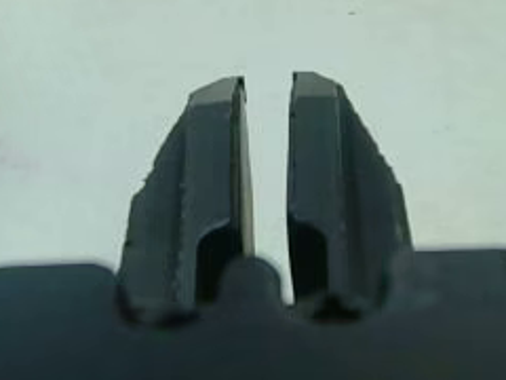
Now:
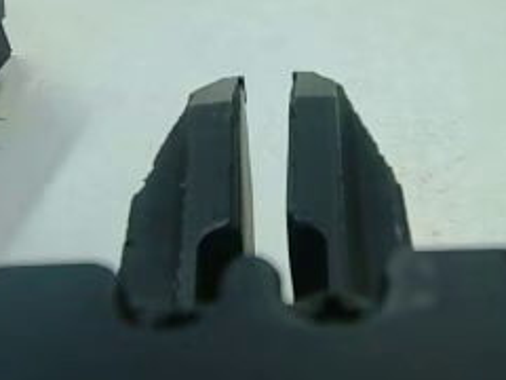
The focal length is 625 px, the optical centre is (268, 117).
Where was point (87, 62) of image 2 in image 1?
[48, 139]
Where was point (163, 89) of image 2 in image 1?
[117, 173]
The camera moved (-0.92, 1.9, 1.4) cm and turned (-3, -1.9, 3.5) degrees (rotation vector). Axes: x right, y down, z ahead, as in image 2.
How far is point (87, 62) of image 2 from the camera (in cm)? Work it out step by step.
In image 1: (48, 139)
Lens distortion: small
Corrected for the turn = (48, 139) rotated by (3, 1.9, -3.5) degrees = (72, 119)
Disparity in y = 119 - 62 = 57 px
Pixels from centre = 119 - 117 = 2 px
Depth = (focal length * move down - pixels from centre * move ahead) / disparity = (625 * 1.9 - 2 * 1.4) / 57 = (1187.5 - 2.8) / 57 = 1184.7 / 57 = 20.8 cm
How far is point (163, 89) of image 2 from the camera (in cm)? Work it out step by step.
In image 1: (117, 173)
Lens distortion: small
Corrected for the turn = (117, 173) rotated by (3, 1.9, -3.5) degrees = (142, 148)
Disparity in y = 148 - 89 = 59 px
Pixels from centre = 148 - 117 = 31 px
Depth = (focal length * move down - pixels from centre * move ahead) / disparity = (625 * 1.9 - 31 * 1.4) / 59 = (1187.5 - 43.4) / 59 = 1144.1 / 59 = 19.4 cm
